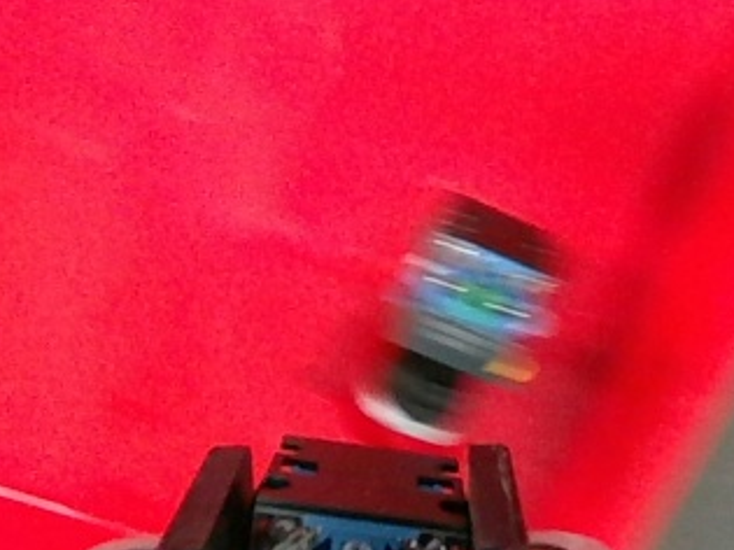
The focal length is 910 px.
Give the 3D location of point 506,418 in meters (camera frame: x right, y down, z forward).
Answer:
(0.046, 0.047, 0.300)

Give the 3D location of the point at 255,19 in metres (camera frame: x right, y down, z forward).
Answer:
(-0.031, -0.071, 0.247)

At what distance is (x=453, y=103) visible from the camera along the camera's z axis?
251mm

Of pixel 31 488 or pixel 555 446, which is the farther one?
pixel 31 488

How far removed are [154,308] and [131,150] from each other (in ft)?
0.180

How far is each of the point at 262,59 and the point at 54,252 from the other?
0.096 metres

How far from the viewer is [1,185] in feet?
0.930

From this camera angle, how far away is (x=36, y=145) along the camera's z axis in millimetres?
275

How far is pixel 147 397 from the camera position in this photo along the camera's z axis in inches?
12.43

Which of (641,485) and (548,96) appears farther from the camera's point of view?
(641,485)

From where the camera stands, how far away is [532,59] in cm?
24.2

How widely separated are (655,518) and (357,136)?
16.8cm

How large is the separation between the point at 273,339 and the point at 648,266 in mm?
120

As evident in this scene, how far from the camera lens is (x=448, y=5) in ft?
0.780

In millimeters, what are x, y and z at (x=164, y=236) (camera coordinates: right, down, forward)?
(-63, -12, 285)

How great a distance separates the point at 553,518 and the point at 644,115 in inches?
5.61

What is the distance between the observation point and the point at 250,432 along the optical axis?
31.7cm

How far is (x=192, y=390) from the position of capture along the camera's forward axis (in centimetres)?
31.2

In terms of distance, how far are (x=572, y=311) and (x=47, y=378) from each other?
178 mm

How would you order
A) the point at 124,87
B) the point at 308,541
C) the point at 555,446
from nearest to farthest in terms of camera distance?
the point at 308,541 → the point at 124,87 → the point at 555,446

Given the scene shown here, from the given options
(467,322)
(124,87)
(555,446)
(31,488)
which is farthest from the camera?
(31,488)

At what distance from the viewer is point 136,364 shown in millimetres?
310

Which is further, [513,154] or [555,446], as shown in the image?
[555,446]
